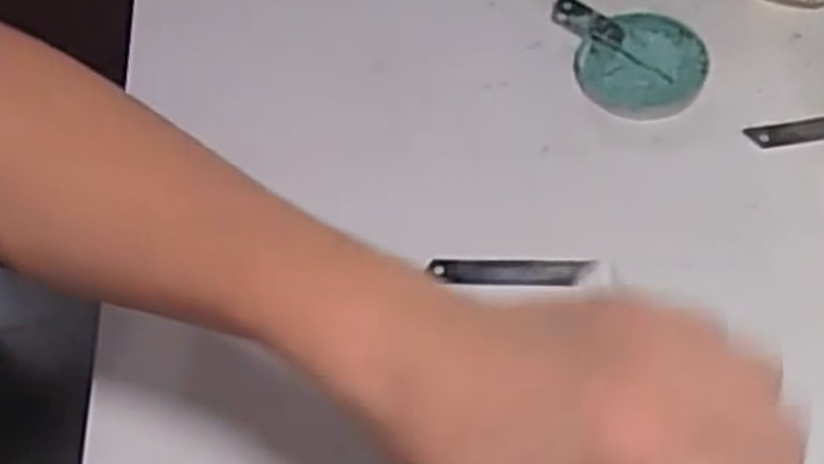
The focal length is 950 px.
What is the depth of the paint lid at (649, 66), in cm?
62.0
